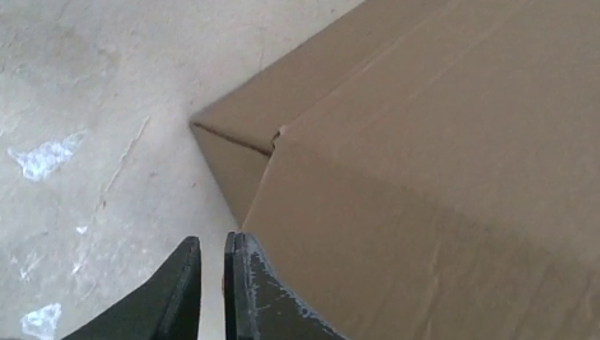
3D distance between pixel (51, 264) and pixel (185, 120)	8 cm
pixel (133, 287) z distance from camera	24 cm
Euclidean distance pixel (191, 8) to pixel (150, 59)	3 cm
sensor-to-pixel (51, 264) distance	22 cm
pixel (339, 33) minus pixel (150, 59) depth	4 cm
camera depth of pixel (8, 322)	21 cm
